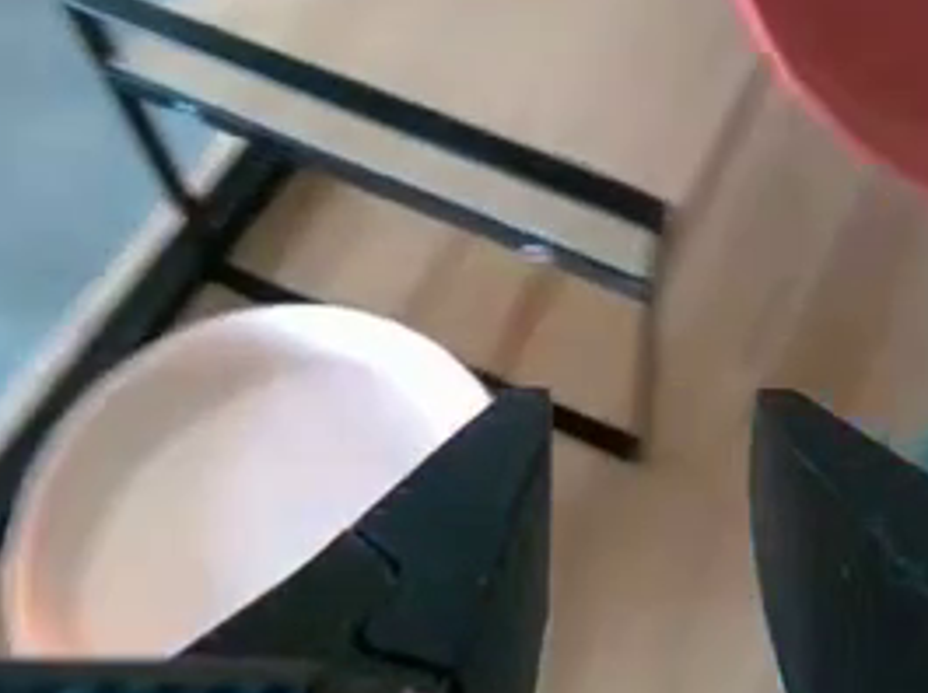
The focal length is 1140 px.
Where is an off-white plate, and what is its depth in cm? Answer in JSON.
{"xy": [246, 439], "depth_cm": 45.9}
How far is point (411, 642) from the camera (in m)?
0.06
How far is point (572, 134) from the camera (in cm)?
35.8
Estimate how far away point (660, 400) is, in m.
0.47
